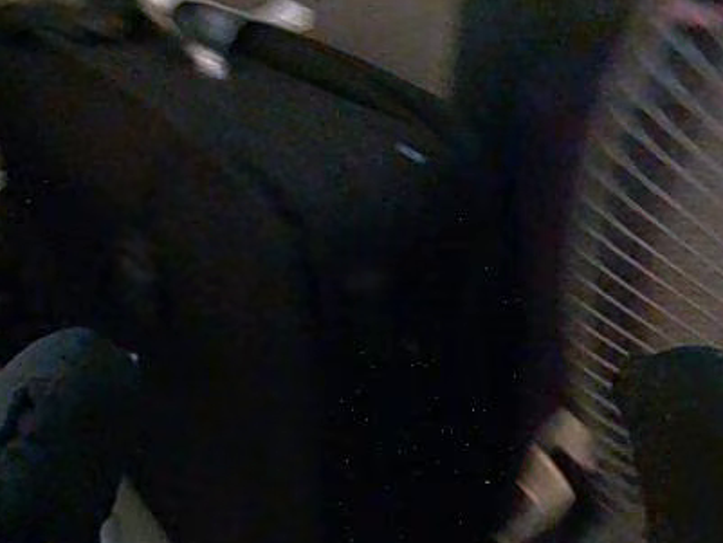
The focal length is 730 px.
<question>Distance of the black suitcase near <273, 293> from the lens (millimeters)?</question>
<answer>Close to 472 mm.</answer>
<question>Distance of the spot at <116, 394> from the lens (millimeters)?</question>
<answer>Close to 84 mm.</answer>
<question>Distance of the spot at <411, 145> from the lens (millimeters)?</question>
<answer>Close to 521 mm.</answer>
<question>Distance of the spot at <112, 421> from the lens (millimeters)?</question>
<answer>Close to 83 mm.</answer>
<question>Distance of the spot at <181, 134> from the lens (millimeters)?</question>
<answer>Close to 485 mm.</answer>
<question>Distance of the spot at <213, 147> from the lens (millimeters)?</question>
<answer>Close to 469 mm.</answer>
